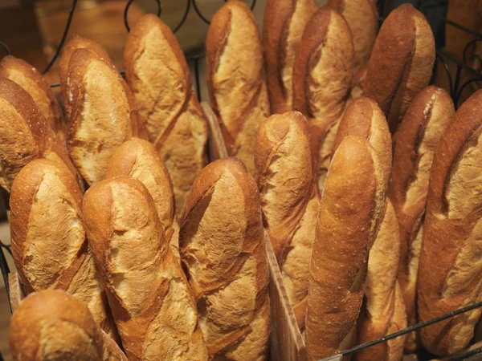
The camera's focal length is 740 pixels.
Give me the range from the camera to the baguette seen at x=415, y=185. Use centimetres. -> 85.0
